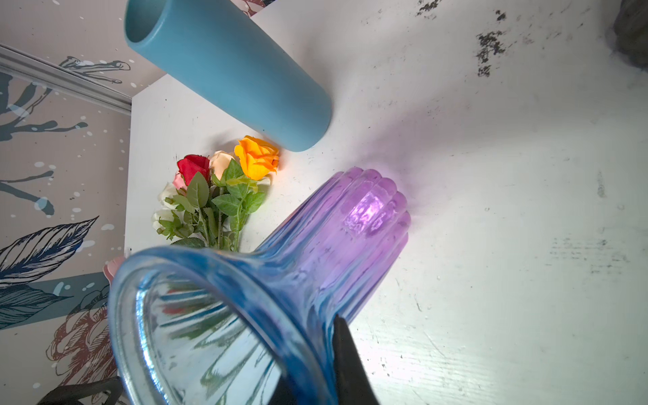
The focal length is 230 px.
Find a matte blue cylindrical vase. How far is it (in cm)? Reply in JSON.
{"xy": [199, 38], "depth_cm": 16.8}
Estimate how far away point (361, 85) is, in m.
0.313
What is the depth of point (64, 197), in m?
0.570
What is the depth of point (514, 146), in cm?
22.7
